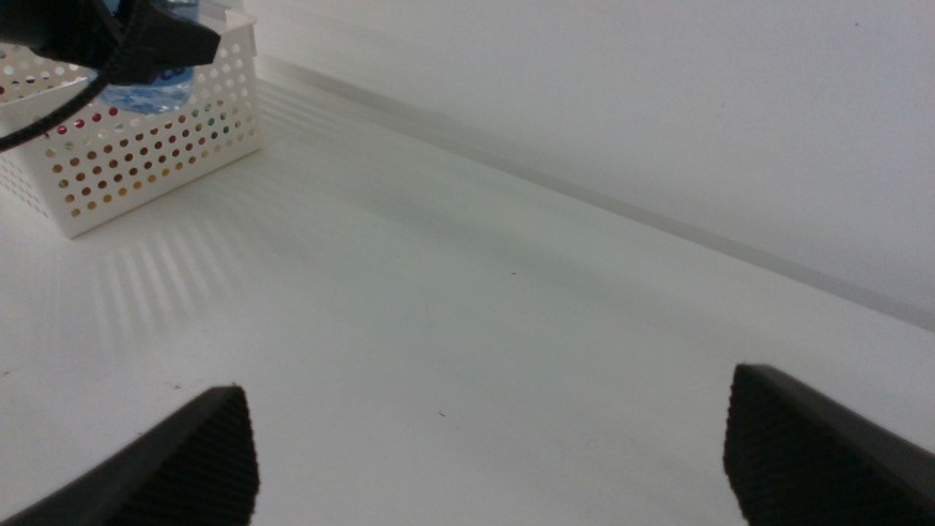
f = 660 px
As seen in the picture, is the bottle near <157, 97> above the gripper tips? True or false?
True
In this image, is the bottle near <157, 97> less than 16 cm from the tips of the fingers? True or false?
False
